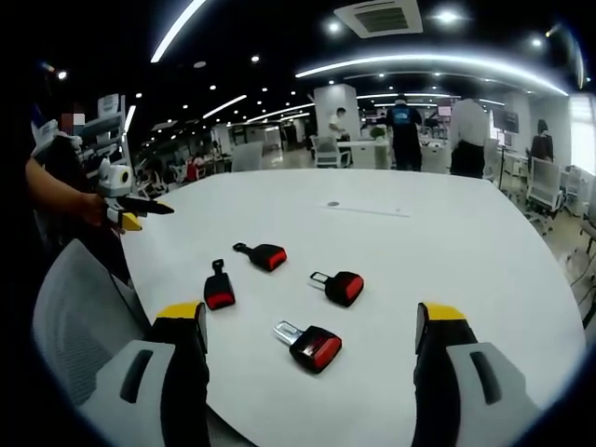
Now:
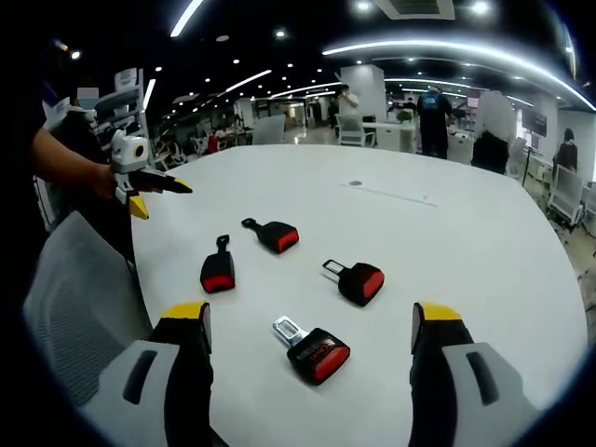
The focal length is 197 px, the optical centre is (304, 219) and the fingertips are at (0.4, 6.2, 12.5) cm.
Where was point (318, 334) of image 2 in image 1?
[313, 330]
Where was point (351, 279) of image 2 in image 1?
[335, 286]
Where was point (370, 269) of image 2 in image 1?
[350, 276]
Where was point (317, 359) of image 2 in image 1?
[315, 350]
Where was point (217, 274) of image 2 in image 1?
[218, 292]
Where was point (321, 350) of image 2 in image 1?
[318, 342]
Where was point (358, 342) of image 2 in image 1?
[348, 334]
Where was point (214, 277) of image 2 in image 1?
[215, 295]
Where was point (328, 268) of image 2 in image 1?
[314, 279]
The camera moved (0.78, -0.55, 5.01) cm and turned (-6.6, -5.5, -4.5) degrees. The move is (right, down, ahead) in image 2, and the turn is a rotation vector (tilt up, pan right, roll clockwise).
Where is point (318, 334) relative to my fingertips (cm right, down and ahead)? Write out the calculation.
Same point in image 1: (313, 330)
Lens distortion: large, but it has little effect on this depth
With the camera's turn undone = (313, 330) rotated by (6.6, 5.5, 4.5) degrees = (324, 303)
Disparity in y = 303 - 334 = -31 px
Pixels from centre = 303 - 219 = 84 px
Depth = (focal length · move down - pixels from centre · move ahead) / disparity = (197 · (-0.55) - 84 · 5.01) / (-31) = (-108.35 - 420.84) / (-31) = -529.19 / (-31) = 17.1 cm
Right of the camera ≈ 1.5 cm
Down from the camera ≈ 11.4 cm
From the fingertips = (right, down, depth) - fingertips = (1.5, 11.4, 17.1) - (0.4, 6.2, 12.5) = (1.1, 5.2, 4.6) cm
Would closing now pinch that exact spot? no
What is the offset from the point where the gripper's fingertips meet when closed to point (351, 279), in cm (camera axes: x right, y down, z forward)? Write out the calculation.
Same point in image 1: (335, 286)
Lens distortion: small
With the camera's turn undone = (335, 286) rotated by (6.6, 5.5, 4.5) degrees = (349, 265)
Disparity in y = 265 - 279 = -14 px
Pixels from centre = 265 - 219 = 46 px
Depth = (focal length · move down - pixels from centre · move ahead) / disparity = (197 · (-0.55) - 46 · 5.01) / (-14) = (-108.35 - 230.46) / (-14) = -338.81 / (-14) = 24.2 cm
Right of the camera ≈ 6.1 cm
Down from the camera ≈ 7.8 cm
From the fingertips = (right, down, depth) - fingertips = (6.1, 7.8, 24.2) - (0.4, 6.2, 12.5) = (5.7, 1.6, 11.7) cm
Would closing now pinch that exact spot? no
